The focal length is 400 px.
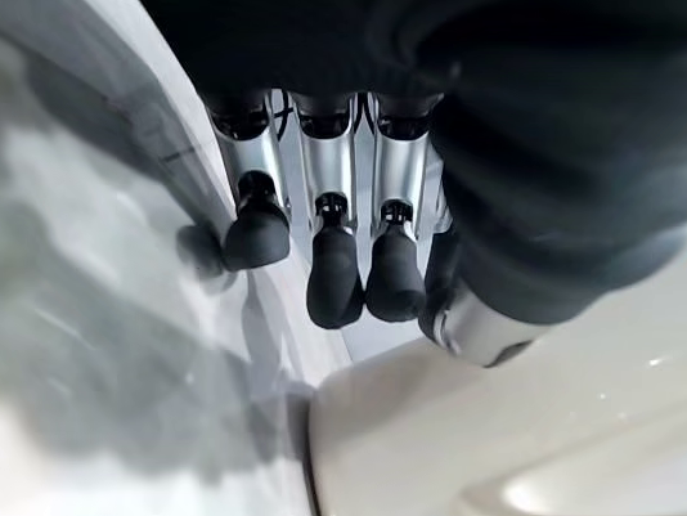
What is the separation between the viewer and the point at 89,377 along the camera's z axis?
0.230 feet

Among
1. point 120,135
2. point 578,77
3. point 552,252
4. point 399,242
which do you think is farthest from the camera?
point 399,242

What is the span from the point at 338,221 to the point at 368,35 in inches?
3.55

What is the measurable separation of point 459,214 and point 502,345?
4.3 centimetres

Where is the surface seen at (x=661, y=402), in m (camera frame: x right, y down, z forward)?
(0.116, 0.052, 0.137)

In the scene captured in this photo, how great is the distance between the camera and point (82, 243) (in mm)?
82

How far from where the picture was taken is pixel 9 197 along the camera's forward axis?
0.224ft

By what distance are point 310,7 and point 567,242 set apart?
5.5cm

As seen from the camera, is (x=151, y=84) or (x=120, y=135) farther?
(x=151, y=84)

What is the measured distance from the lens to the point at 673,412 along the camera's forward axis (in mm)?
135

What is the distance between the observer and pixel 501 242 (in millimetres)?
72

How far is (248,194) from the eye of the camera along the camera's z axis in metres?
0.14

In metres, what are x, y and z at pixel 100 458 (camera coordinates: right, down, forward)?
(-0.039, 0.032, 0.067)

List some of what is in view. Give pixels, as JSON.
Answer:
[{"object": "cream vessel", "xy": [557, 454]}]

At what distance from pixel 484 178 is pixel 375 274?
73 millimetres

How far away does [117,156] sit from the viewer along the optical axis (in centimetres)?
10.6

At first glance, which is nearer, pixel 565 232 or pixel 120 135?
pixel 565 232

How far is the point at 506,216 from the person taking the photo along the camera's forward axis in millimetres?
67
